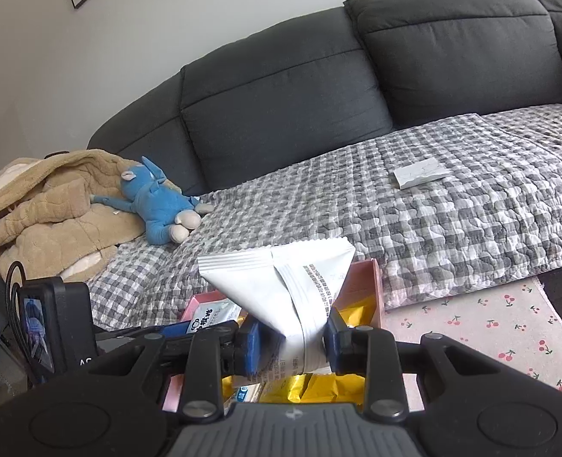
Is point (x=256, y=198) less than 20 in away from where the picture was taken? no
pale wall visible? yes
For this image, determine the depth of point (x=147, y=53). 41.5 in
